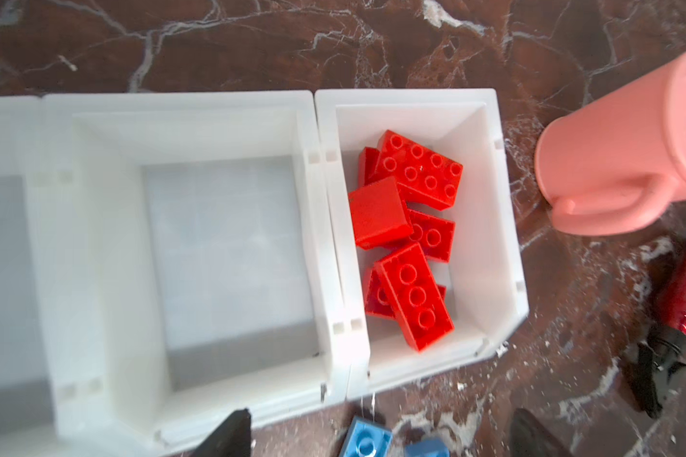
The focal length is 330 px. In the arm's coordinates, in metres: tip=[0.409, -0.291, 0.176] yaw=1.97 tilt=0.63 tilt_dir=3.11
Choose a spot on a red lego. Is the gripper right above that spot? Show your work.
Red lego: at (409, 286)
Going straight down, the gripper lands at: (330, 360)
Gap right in the image ≈ 0.058 m
Gap up in the image ≈ 0.036 m
Image right, in the arm's axes = (cos(yaw), sin(yaw)) = (cos(1.97), sin(1.97)) = (-0.389, 0.921)
Image up, in the arm's axes = (-sin(yaw), cos(yaw)) = (-0.921, -0.389)
Move = gap right × image right + gap up × image up = 0.058 × (-0.389, 0.921) + 0.036 × (-0.921, -0.389) = (-0.056, 0.039) m
Target = tip + move = (0.409, -0.291) + (-0.056, 0.039) = (0.353, -0.252) m
Length of the move = √((-0.056)² + 0.039²) = 0.068 m
Lined up (within 0.02 m)? 0.068 ≥ 0.02, so no
